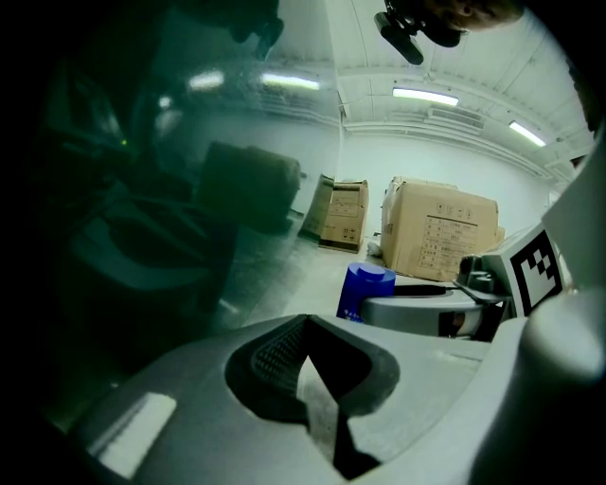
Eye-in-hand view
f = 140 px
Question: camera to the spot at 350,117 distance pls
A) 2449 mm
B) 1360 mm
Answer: A

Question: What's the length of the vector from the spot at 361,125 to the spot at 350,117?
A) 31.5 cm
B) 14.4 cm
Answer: A

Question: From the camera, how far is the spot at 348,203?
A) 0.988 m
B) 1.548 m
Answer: A

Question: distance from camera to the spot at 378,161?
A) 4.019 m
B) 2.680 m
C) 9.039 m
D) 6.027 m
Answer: B

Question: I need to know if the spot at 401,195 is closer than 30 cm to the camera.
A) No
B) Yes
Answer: A

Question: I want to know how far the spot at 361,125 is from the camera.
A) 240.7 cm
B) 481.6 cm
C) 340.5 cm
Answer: A

